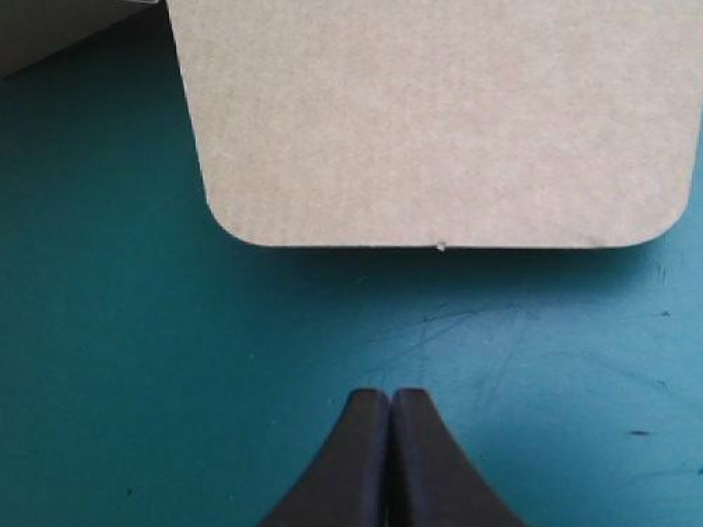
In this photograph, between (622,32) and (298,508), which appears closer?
(298,508)

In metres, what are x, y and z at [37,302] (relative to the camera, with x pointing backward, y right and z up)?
(-0.252, -0.111, -0.014)

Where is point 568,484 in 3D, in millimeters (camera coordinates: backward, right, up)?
(-192, 60, -62)

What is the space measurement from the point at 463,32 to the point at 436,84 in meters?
0.02

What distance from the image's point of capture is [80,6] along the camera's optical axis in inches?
8.70

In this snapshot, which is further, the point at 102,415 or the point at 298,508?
the point at 102,415

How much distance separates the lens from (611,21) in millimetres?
203

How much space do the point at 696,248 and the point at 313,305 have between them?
0.12 meters

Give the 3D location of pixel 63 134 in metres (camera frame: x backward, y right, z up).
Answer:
(-0.268, -0.109, 0.049)

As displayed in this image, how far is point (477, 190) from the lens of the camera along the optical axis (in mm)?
177

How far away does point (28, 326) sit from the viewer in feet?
0.82

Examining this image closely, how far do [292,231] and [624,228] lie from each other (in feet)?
0.27

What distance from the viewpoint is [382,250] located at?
223 millimetres

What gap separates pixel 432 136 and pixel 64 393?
152 mm

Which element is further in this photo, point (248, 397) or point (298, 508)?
point (248, 397)

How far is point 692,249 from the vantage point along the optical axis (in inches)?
7.79

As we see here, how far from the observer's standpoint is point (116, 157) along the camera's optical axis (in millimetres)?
259

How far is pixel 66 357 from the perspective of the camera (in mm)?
244

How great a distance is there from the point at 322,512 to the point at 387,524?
0.101ft

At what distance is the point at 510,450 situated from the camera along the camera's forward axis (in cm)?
19.8

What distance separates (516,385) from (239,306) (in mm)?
93
